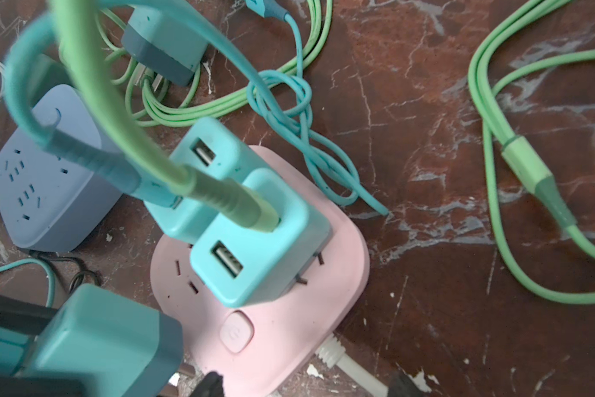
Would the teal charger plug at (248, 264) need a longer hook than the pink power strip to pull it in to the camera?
no

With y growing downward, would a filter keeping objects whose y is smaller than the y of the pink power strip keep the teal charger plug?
yes

